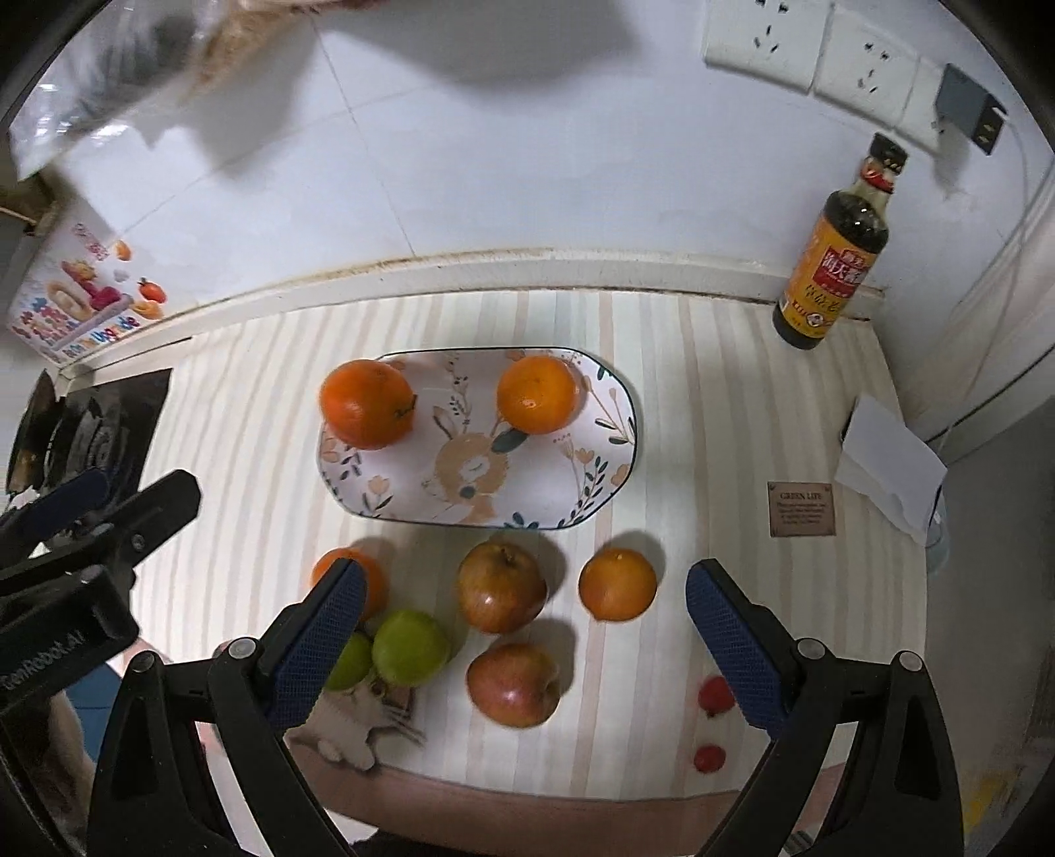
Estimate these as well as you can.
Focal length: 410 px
As seen in the frame, should the patterned oval plate located at 475,482 be carried up or down to reach the sauce bottle?
a) down
b) up
Answer: b
In terms of the image's left and right, which way does the sauce bottle go to reach the smaller orange located at 537,394?
a) left
b) right
Answer: a
Moving the smaller orange located at 537,394 horizontally to reach the small card: right or left?
a) right
b) left
Answer: a
From what you can see, is the smaller orange located at 537,394 too wide to fit between fingers opened to 5 centimetres?
a) No
b) Yes
Answer: b
